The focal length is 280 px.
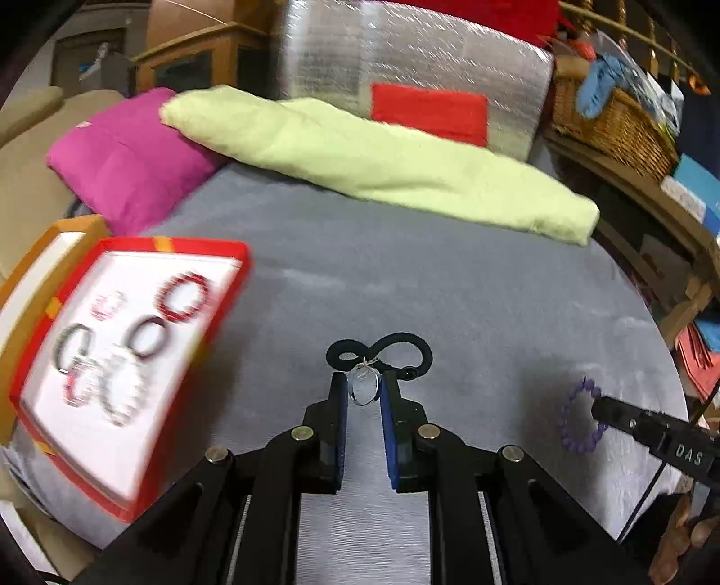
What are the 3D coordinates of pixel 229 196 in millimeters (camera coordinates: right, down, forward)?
(-213, -185, 392)

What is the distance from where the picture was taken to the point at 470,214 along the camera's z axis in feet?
1.395

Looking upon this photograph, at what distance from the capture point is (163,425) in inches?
5.31

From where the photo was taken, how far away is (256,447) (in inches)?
6.15

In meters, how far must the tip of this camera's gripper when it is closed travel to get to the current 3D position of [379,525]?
0.099

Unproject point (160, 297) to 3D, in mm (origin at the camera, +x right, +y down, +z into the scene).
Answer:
(-202, -12, 229)

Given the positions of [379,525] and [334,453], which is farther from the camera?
[379,525]

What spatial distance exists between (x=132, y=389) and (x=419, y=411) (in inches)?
8.54

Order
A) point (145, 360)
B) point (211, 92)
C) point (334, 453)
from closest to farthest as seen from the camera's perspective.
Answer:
1. point (334, 453)
2. point (145, 360)
3. point (211, 92)

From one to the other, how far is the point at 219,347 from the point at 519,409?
0.254m

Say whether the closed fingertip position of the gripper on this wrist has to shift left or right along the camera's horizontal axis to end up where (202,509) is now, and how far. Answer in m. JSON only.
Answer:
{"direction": "left", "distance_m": 0.038}

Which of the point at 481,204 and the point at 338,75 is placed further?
the point at 338,75

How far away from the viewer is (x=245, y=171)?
0.432m

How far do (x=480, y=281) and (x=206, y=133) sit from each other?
0.472m

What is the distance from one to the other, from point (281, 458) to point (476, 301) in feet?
0.861

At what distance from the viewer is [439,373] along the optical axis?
0.697 feet

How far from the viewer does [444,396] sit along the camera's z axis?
7.79 inches

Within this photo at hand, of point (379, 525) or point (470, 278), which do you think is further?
point (470, 278)

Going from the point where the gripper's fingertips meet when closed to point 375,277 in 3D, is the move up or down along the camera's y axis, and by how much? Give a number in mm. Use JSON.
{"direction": "up", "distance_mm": 67}

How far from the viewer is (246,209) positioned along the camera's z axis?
36.9 cm

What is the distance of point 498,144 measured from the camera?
0.797 metres

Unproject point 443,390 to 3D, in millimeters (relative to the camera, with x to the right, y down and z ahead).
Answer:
(65, 63, 202)

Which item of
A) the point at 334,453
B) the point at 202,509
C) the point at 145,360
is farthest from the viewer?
the point at 145,360

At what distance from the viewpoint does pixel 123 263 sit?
0.261 m

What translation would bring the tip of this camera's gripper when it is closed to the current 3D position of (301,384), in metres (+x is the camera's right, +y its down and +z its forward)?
(-0.042, 0.021, 0.063)

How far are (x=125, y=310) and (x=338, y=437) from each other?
0.273m

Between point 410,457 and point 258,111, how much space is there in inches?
19.28
